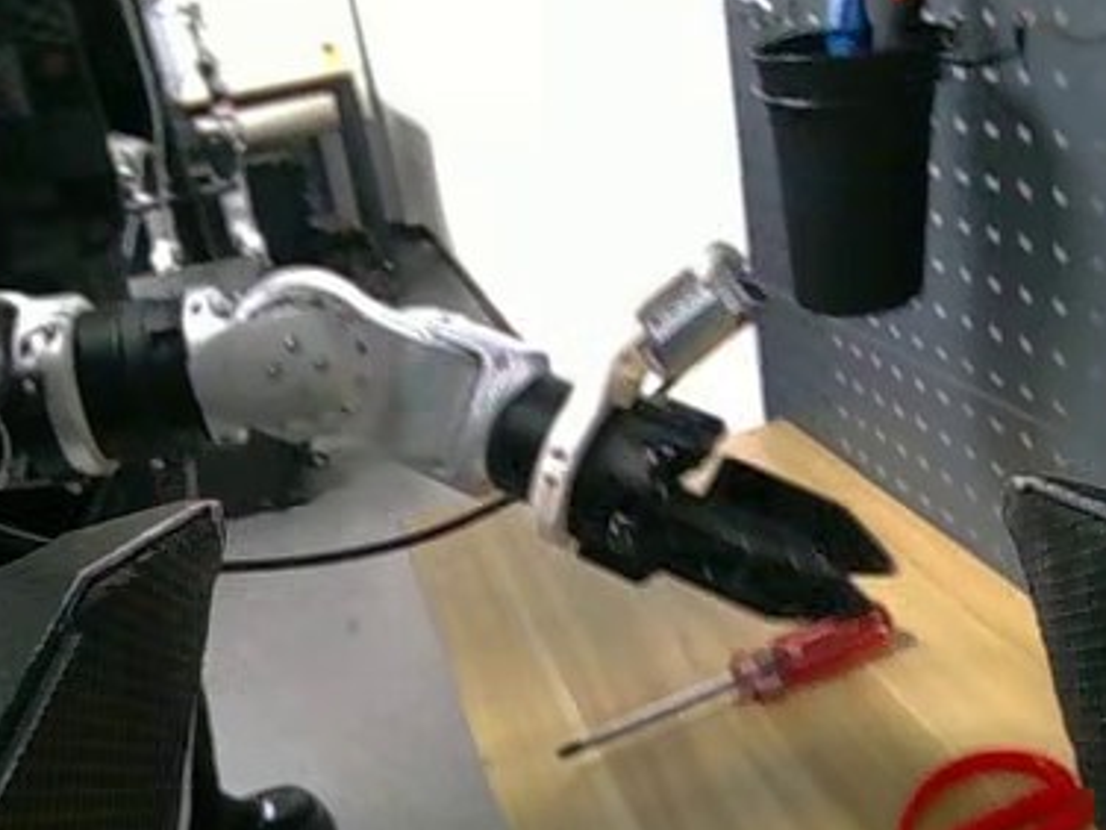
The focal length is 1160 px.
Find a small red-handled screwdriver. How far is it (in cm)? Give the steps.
Pixel: (839, 643)
Edges: (561, 757), (893, 621)
Size in the image = √((893 - 561)² + (757 - 621)²) = 359 px
Physical size ≈ 17.9 cm
Distance = focal length × physical size / size in the image = 1160 × 17.9 / 359 = 57.8 cm
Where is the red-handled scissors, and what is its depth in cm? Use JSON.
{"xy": [1048, 813], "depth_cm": 44.4}
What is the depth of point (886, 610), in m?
0.584
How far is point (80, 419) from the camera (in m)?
0.435
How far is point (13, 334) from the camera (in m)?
0.433
